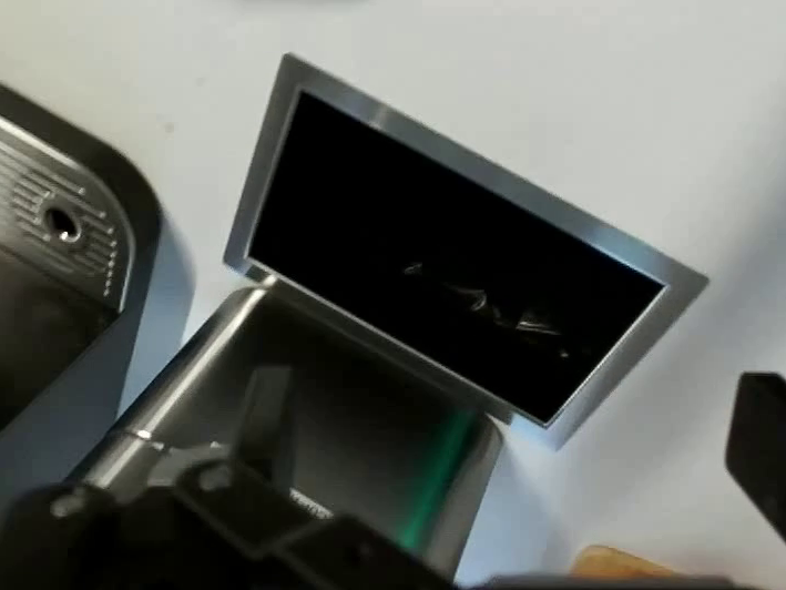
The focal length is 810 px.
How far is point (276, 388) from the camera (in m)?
0.15
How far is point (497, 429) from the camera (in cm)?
61.2
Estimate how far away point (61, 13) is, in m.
0.54
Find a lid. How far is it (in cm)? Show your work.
Pixel: (477, 278)
Edge pixels: (253, 161), (634, 364)
Apparent size = √((634 - 253)² + (364 - 161)²) = 432 px
True size ≈ 28.8 cm
Distance = focal length × true size / apparent size = 810 × 28.8 / 432 = 54.0 cm
